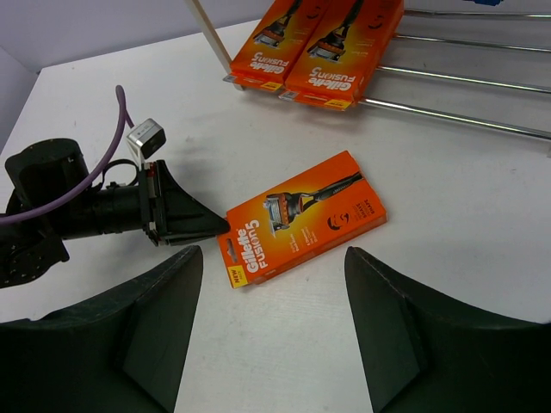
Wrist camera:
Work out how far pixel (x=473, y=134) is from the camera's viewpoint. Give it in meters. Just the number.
0.401

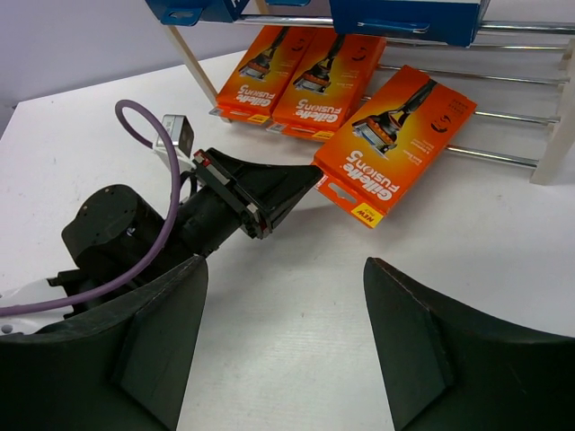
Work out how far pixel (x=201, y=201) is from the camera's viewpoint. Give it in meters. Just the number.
0.336

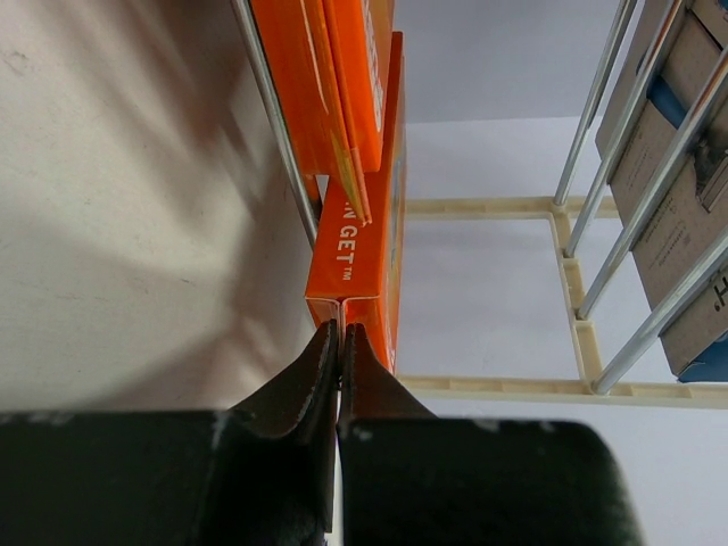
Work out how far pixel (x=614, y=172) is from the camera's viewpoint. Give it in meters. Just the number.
0.291

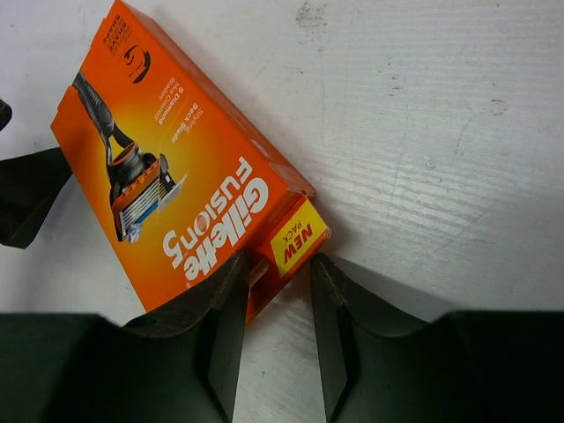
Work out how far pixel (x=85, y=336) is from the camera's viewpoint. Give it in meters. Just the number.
0.036

